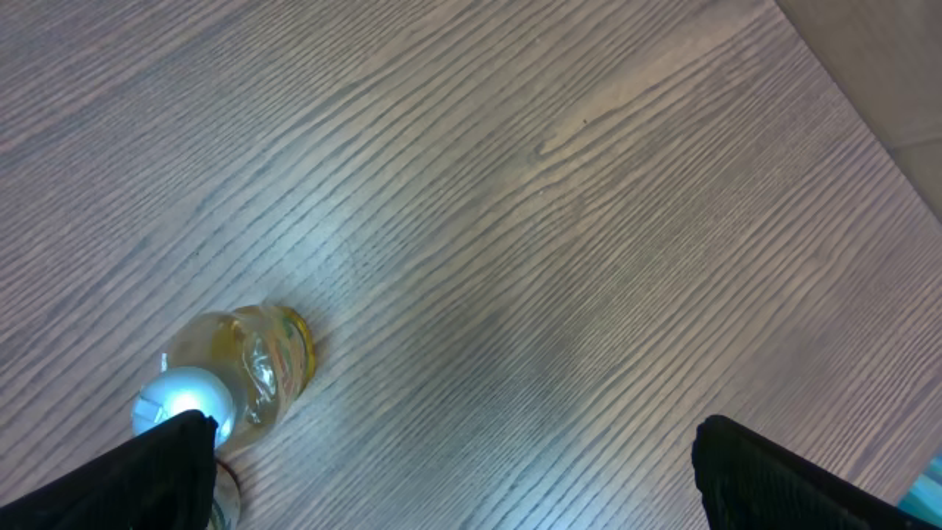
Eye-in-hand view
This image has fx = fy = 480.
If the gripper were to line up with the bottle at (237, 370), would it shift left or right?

Left.

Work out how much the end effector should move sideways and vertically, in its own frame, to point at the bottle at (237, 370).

Left by 3.5 inches, down by 1.6 inches.

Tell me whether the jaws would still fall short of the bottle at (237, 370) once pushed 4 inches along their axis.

No.

